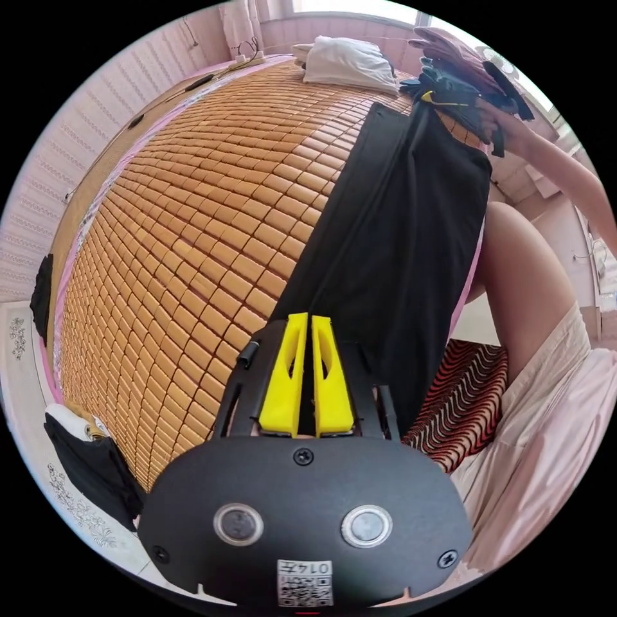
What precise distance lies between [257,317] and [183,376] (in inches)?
5.01

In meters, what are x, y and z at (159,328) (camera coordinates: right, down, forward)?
(-0.206, 0.019, 0.195)

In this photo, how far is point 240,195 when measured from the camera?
0.203 meters

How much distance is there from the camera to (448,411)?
228 millimetres

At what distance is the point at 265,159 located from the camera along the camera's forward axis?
20.5 centimetres

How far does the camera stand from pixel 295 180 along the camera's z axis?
0.199 m

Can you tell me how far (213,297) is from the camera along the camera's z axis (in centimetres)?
19.2

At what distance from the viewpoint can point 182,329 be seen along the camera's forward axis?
19.1 centimetres

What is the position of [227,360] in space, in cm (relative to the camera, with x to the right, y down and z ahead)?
(-9.4, 5.1, 18.6)

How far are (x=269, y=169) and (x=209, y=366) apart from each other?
271 mm

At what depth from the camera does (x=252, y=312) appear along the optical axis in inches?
7.47

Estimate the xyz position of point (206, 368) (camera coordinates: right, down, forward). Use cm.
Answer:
(-12.3, 6.3, 18.7)

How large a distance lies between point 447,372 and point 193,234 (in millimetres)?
493

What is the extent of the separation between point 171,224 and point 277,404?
0.303m

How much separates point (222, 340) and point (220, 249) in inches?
4.38

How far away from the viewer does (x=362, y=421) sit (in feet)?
0.197

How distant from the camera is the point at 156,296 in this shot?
20.0 centimetres

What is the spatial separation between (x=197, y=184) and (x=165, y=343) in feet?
0.822
